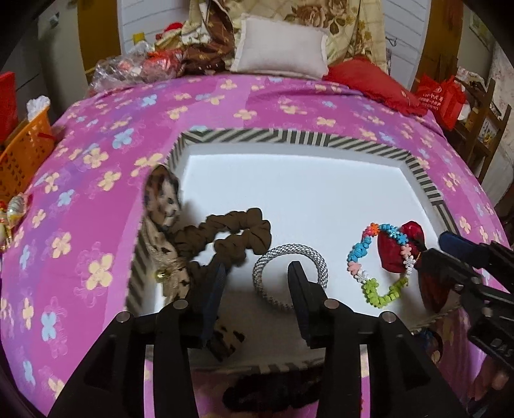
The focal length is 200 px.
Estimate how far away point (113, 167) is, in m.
0.22
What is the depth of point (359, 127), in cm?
32.7
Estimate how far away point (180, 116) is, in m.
0.29
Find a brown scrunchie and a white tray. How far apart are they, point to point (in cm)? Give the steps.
Brown scrunchie: pixel (190, 241), depth: about 14.1 cm
White tray: pixel (318, 195), depth: about 20.3 cm
Difference in the image plane: about 12.3 cm
Depth difference = 20.3 - 14.1 = 6.2 cm
Straight-line distance = sqrt(difference in the image plane^2 + depth difference^2) = sqrt(12.3^2 + 6.2^2) = 13.8 cm
